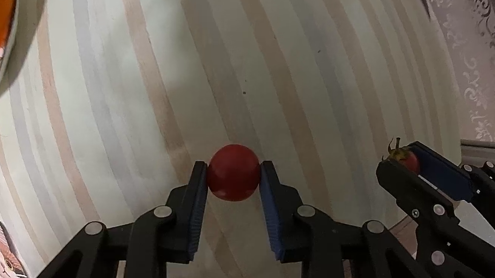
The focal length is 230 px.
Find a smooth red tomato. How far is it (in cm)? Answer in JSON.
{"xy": [233, 171], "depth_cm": 11.3}
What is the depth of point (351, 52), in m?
0.152
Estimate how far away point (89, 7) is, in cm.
13.6
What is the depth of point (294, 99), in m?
0.147
